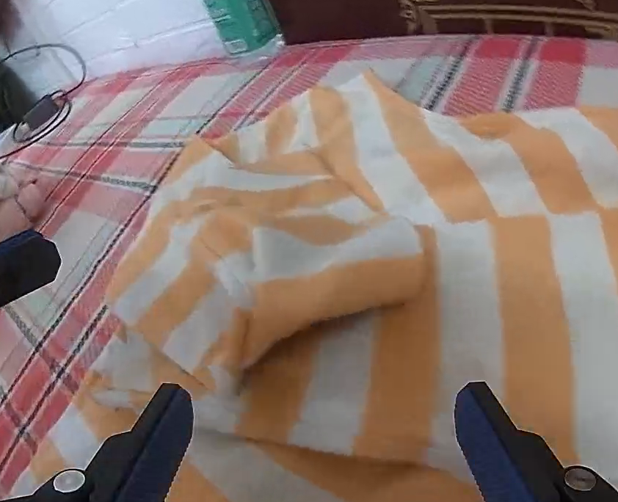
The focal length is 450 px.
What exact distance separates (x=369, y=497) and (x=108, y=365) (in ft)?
0.55

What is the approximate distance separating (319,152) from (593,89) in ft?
0.59

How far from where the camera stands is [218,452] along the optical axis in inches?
7.04

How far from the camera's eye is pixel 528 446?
7.9 centimetres

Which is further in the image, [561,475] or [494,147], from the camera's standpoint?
[494,147]

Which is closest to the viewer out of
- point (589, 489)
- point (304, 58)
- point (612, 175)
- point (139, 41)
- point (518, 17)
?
point (589, 489)

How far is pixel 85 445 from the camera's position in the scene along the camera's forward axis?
0.21m

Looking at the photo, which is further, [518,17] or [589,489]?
[518,17]

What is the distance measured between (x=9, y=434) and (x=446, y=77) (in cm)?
39.2

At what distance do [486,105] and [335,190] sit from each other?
0.381ft

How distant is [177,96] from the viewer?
0.48 m

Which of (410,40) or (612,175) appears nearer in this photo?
(612,175)

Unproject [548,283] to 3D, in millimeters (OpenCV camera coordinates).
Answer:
(96, 13, 163)

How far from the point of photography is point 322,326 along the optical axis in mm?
193

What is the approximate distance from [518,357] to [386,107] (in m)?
0.18

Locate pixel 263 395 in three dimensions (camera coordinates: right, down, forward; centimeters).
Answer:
(-1.9, 6.1, 18.5)

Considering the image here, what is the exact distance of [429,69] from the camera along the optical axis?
12.24 inches

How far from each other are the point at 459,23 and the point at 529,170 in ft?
0.66

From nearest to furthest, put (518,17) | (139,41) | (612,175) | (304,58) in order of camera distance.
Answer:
(612,175)
(518,17)
(304,58)
(139,41)

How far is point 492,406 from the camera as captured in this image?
3.70 inches

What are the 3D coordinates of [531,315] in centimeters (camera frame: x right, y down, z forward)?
(8.6, 2.5, 15.9)

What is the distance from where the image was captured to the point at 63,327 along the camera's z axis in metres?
0.29

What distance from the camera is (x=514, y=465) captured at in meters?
0.07
